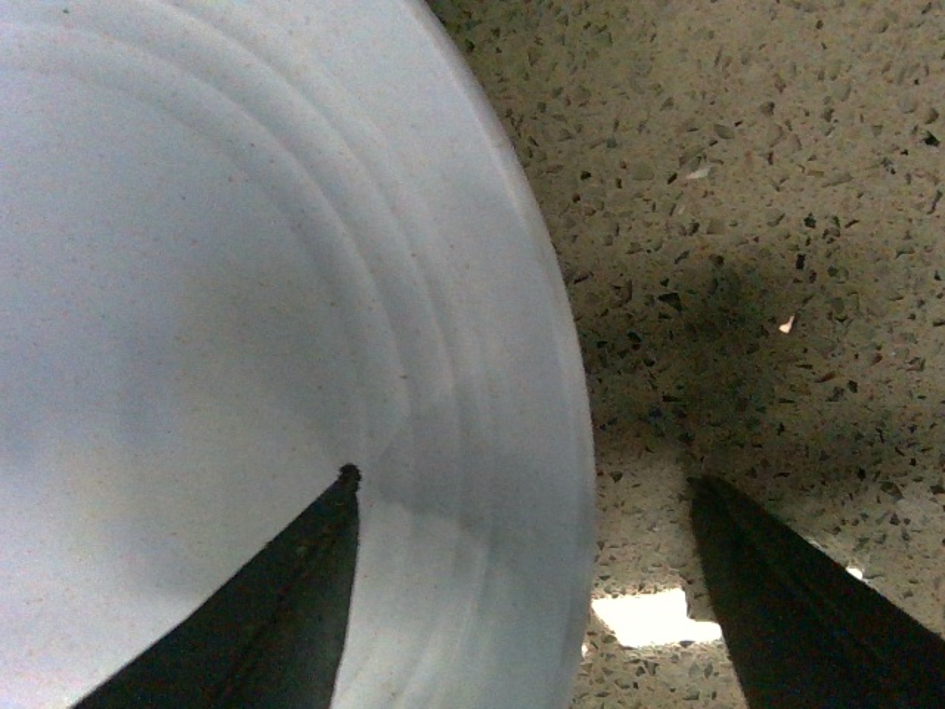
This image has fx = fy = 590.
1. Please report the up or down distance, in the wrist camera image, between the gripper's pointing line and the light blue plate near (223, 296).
2.5 centimetres up.
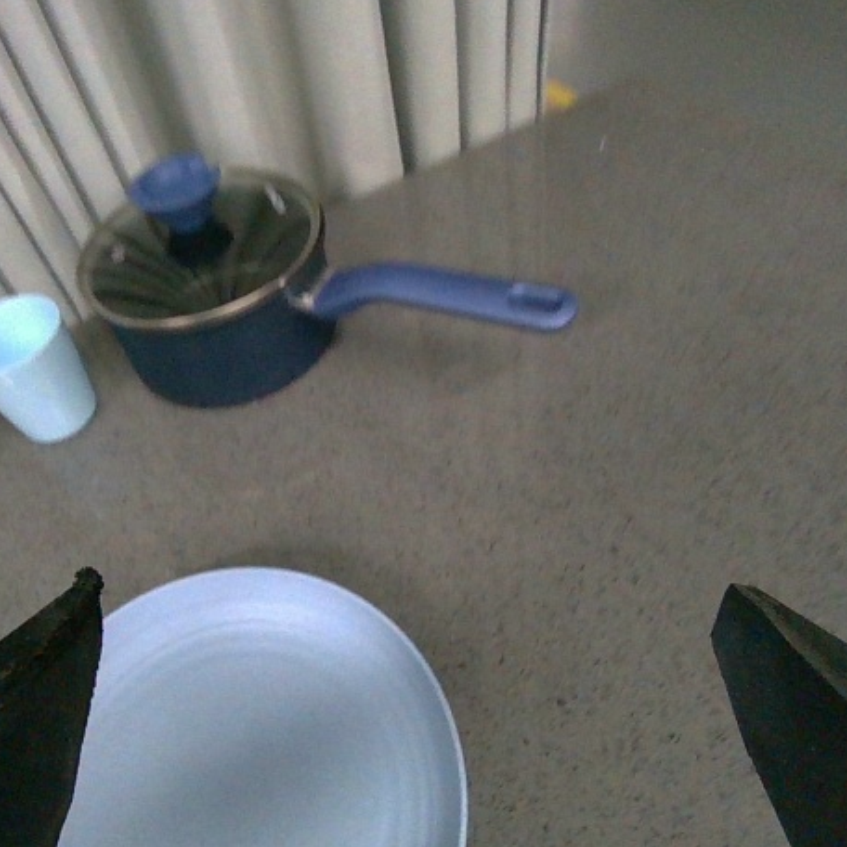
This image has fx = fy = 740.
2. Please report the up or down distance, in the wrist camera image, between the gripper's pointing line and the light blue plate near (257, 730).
23.7 centimetres down.
